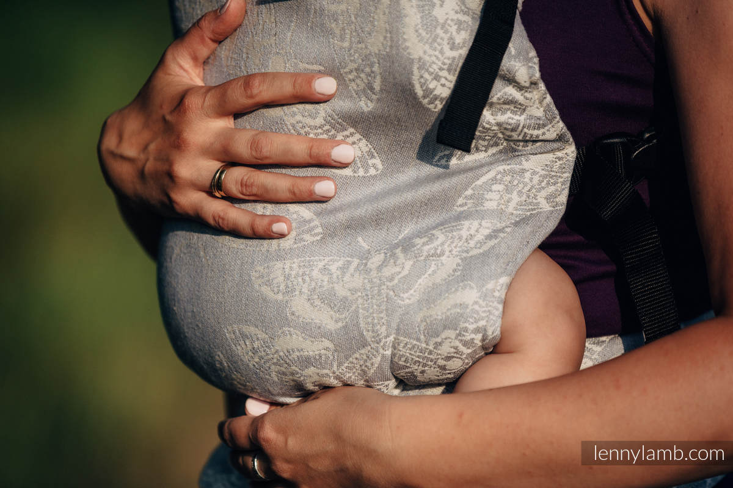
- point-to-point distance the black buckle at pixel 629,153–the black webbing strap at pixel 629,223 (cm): 4.7
